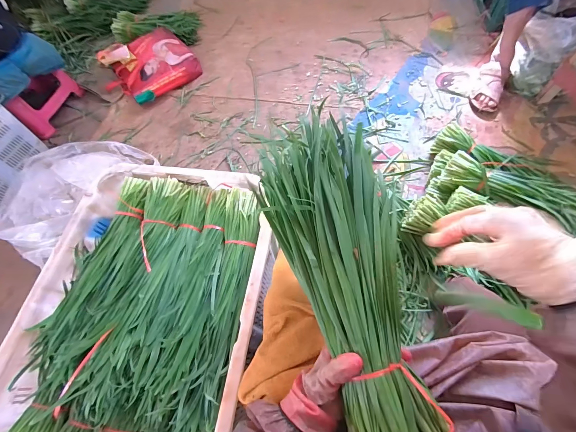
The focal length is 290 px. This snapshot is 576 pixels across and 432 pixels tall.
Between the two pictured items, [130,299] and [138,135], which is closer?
[130,299]

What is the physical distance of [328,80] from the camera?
1.336 meters

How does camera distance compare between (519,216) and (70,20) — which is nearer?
(519,216)

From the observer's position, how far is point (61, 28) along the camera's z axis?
163.0 centimetres

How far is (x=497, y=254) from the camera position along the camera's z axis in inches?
10.03

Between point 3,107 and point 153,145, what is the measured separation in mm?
522

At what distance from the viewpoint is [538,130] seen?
1.122 m

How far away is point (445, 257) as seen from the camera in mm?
272

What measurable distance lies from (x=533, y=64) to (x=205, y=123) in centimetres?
133.5

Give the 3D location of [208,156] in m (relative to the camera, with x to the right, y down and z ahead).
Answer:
(-0.327, -0.247, 1.188)

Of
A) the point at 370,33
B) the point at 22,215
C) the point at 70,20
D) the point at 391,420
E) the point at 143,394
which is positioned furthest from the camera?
the point at 70,20

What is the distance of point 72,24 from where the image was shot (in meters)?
1.664

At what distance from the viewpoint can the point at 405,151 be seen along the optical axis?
1.076m

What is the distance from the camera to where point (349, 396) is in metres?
0.322

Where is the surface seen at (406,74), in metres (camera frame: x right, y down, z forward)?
(0.533, -0.633, 1.295)

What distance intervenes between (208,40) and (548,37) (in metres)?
1.526

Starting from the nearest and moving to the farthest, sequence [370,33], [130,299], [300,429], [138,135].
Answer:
[300,429] → [130,299] → [138,135] → [370,33]

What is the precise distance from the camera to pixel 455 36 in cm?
140.9

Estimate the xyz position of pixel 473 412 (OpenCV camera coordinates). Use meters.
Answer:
(0.243, 0.257, 0.376)

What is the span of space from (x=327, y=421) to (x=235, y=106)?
1.278 meters

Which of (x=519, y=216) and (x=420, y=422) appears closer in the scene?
(x=519, y=216)

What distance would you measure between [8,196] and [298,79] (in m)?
1.300

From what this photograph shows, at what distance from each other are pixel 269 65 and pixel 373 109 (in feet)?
1.947
